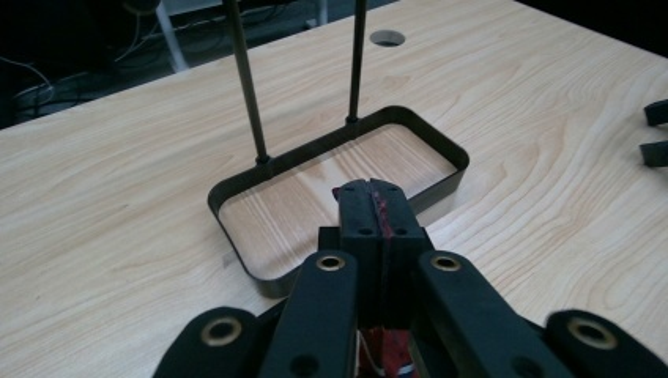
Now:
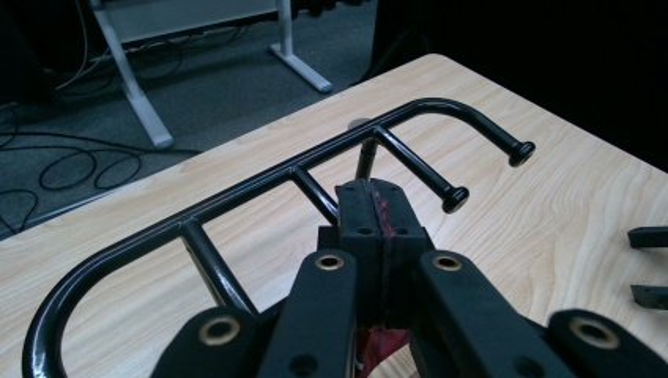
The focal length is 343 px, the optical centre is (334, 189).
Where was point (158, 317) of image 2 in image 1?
[195, 158]
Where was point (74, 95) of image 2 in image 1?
[127, 67]
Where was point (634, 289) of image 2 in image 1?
[643, 148]
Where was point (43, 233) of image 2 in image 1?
[104, 104]
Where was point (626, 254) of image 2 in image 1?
[641, 130]
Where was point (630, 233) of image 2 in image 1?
[647, 108]
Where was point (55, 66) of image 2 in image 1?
[112, 42]
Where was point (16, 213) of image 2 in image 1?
hidden
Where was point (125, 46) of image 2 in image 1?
[173, 20]
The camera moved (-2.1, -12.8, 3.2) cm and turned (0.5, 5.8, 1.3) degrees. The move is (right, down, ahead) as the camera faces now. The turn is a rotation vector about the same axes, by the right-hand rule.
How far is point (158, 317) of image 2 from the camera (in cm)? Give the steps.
Same point in image 1: (195, 158)
Lens distortion: small
Corrected for the turn = (195, 158) rotated by (-0.5, -5.8, -1.3) degrees = (152, 163)
Disparity in y = 163 − 317 = -154 px
Pixels from centre = 163 − 189 = -26 px
Depth = (focal length × move down − pixels from centre × move ahead) ÷ disparity = (343 × (-12.8) − (-26) × 3.2) ÷ (-154) = (-4390.4 − (-83.2)) ÷ (-154) = -4307.2 ÷ (-154) = 28.0 cm
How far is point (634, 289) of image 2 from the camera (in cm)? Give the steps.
Same point in image 1: (643, 148)
Lens distortion: small
Corrected for the turn = (643, 148) rotated by (-0.5, -5.8, -1.3) degrees = (584, 148)
Disparity in y = 148 − 289 = -141 px
Pixels from centre = 148 − 189 = -41 px
Depth = (focal length × move down − pixels from centre × move ahead) ÷ disparity = (343 × (-12.8) − (-41) × 3.2) ÷ (-141) = (-4390.4 − (-131.2)) ÷ (-141) = -4259.2 ÷ (-141) = 30.2 cm
